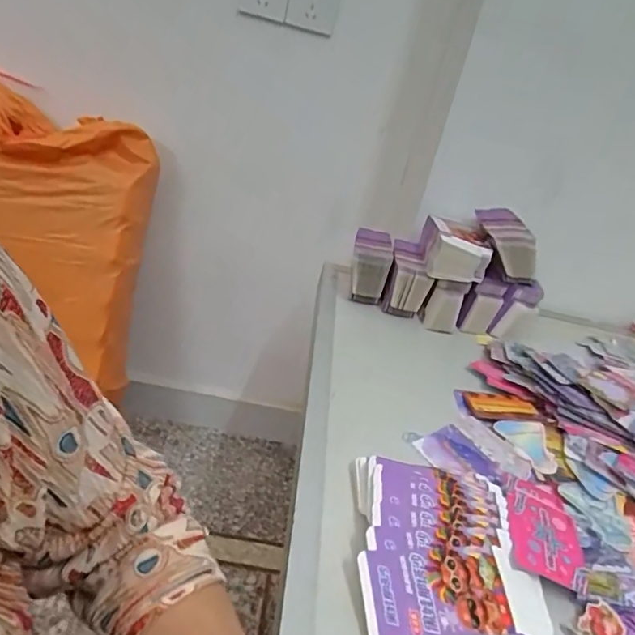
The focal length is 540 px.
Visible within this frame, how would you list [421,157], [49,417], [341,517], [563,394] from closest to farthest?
[49,417] < [341,517] < [563,394] < [421,157]

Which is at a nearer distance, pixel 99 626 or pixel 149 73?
pixel 99 626

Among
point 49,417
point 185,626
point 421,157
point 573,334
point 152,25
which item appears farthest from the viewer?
point 152,25

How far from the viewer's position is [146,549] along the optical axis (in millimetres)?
315

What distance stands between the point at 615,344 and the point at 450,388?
0.394 metres

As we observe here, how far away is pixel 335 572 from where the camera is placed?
0.436 meters

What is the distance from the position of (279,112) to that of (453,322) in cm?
58.9

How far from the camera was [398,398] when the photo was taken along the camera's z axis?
0.659 meters

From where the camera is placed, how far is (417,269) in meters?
0.787

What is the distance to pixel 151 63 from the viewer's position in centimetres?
120.6

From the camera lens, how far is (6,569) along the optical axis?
0.269 m

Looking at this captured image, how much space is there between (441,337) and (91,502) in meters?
0.614

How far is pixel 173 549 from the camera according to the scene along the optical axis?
0.318 m

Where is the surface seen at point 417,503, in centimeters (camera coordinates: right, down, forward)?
(8.8, 16.4, 47.1)

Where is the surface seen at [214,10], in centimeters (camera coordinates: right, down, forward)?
(-19.3, -57.4, 100.1)

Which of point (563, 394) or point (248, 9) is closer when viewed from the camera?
point (563, 394)

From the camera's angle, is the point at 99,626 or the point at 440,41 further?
the point at 440,41

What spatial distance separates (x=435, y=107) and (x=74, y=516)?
2.635ft

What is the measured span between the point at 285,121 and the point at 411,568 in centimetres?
94.4

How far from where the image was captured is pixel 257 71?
106.9 centimetres

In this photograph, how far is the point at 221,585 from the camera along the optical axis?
0.322 m

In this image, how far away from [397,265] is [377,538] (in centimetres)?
43.5

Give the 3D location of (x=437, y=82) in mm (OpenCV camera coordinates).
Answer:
(179, -351, 797)
